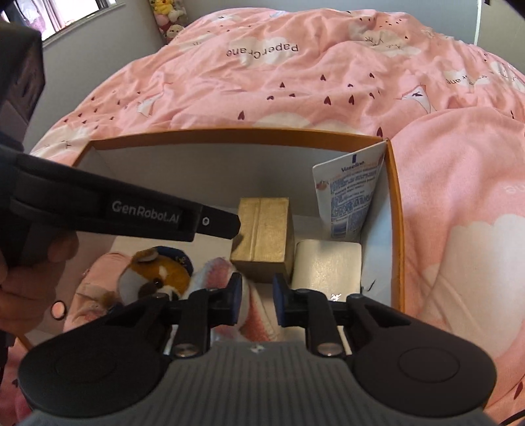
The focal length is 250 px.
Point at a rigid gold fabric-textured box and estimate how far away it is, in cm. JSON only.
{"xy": [263, 249], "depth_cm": 18.3}
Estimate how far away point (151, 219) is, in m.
0.11
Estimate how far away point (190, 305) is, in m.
0.08
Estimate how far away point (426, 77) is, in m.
0.36
